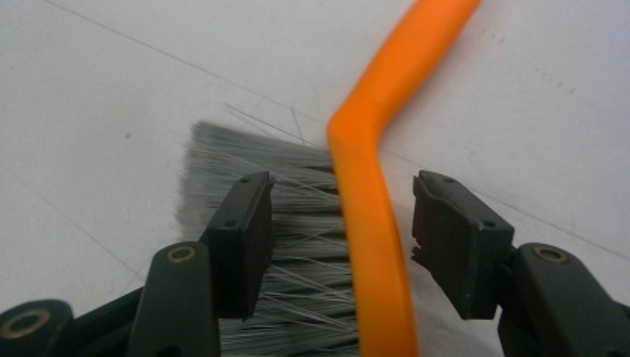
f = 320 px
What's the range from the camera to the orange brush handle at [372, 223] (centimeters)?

Estimated at 9.2 cm.

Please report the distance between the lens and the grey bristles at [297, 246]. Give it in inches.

About 4.1 in.

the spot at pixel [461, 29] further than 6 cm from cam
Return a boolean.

True

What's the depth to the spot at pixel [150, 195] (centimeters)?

Estimated at 14.0 cm.

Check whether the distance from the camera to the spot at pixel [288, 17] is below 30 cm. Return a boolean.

True

